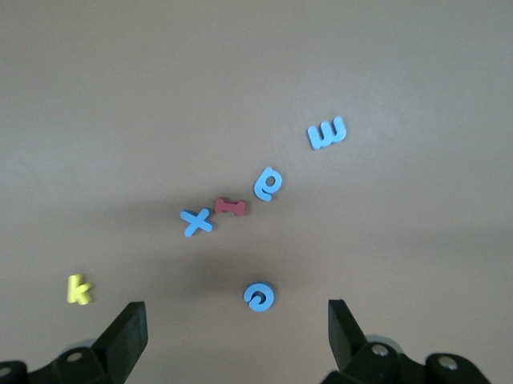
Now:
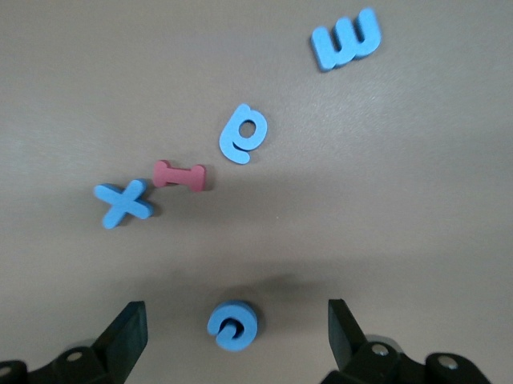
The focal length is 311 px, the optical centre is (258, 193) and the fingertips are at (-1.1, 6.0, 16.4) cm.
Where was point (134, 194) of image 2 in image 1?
[203, 217]
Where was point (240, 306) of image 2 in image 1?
[264, 284]
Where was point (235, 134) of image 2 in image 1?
[263, 184]
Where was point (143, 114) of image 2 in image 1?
[208, 170]
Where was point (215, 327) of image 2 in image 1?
[248, 297]
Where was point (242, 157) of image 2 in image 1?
[267, 197]
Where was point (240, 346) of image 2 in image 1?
[264, 308]
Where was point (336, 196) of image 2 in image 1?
[322, 220]
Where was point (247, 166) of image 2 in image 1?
[270, 202]
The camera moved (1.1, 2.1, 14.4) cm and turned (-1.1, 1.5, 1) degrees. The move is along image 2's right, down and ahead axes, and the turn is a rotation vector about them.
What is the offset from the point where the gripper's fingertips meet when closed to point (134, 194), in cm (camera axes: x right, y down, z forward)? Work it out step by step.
In image 1: (203, 217)
Lens distortion: small
With the camera's turn undone = (203, 217) rotated by (1.1, -1.5, -1) degrees = (195, 212)
Shift in x = 195 - 134 = 61 px
Pixels from centre = 195 - 258 = -63 px
Depth = (focal length · move right - pixels from centre · move ahead) / shift = (311 · 1.1 - (-63) · 14.4) / 61 = (342.1 - (-907.2)) / 61 = 1249.3 / 61 = 20.5 cm
Right of the camera = (x - centre x) · depth / focal length = (134 - 258) · 20.5 / 311 = -8.2 cm
Down from the camera = (y - centre y) · depth / focal length = (194 - 193) · 20.5 / 311 = 0.1 cm
Offset = (right, down, depth) - fingertips = (-8.2, 0.1, 20.5) - (-1.1, 6.0, 16.4) = (-7.1, -5.9, 4.1) cm
Between the fingers? no
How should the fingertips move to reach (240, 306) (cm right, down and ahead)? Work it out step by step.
In image 1: (264, 284)
Lens distortion: small
With the camera's turn undone = (264, 284) rotated by (1.1, -1.5, -1) degrees = (257, 277)
Shift in y = 277 - 306 = -29 px
Pixels from centre = 277 - 193 = 84 px
Depth = (focal length · move down - pixels from centre · move ahead) / shift = (311 · 2.1 - 84 · 14.4) / (-29) = (653.1 - 1209.6) / (-29) = -556.5 / (-29) = 19.2 cm
Right of the camera = (x - centre x) · depth / focal length = (240 - 258) · 19.2 / 311 = -1.1 cm
Down from the camera = (y - centre y) · depth / focal length = (306 - 193) · 19.2 / 311 = 7.0 cm
Offset = (right, down, depth) - fingertips = (-1.1, 7.0, 19.2) - (-1.1, 6.0, 16.4) = (0.0, 1.0, 2.8) cm
Between the fingers? no
